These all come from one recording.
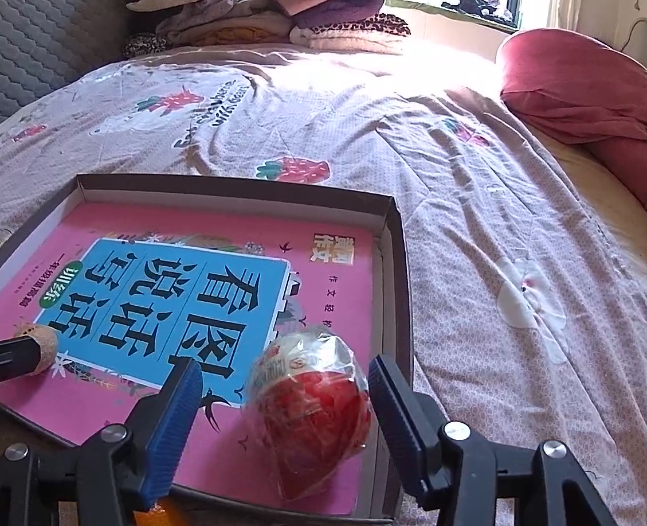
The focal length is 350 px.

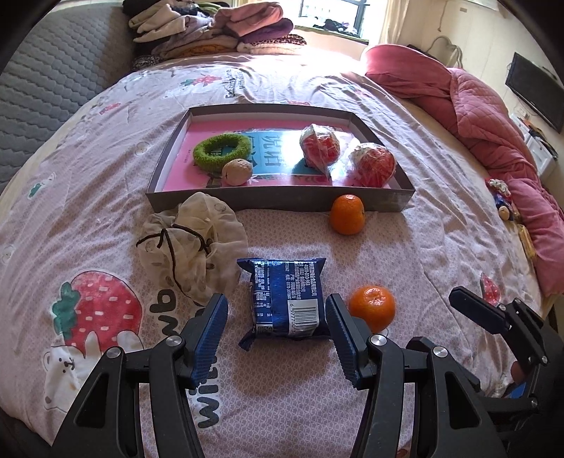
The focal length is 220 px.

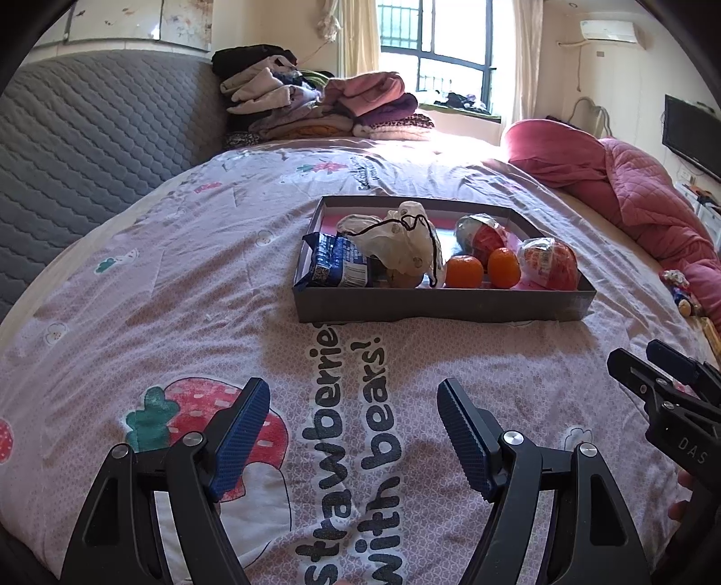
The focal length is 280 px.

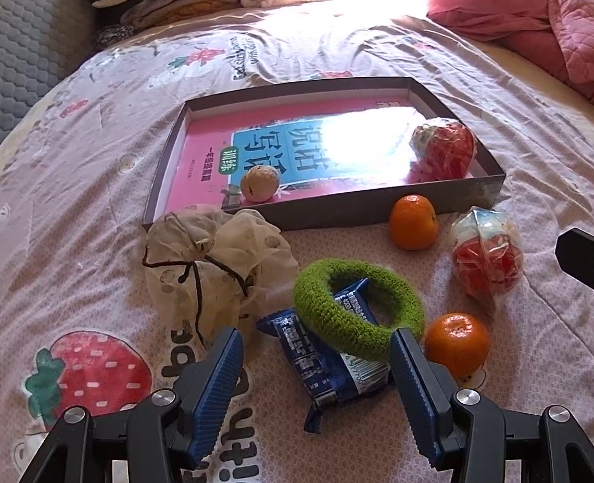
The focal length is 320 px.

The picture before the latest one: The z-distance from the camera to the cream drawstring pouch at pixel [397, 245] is 20.6cm.
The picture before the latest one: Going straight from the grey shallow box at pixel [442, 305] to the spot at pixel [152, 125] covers 98.5cm.
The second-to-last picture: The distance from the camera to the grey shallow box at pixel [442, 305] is 21.3cm.
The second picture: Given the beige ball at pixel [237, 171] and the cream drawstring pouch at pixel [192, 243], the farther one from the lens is the beige ball.
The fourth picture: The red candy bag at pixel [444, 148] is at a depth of 23.5cm.
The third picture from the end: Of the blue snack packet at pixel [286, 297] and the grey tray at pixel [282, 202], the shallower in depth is the blue snack packet.
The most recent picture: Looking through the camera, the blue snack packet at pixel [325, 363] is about 15.3cm away.
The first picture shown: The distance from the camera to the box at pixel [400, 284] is 20.5cm.
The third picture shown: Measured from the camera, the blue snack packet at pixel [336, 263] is 21.5cm away.
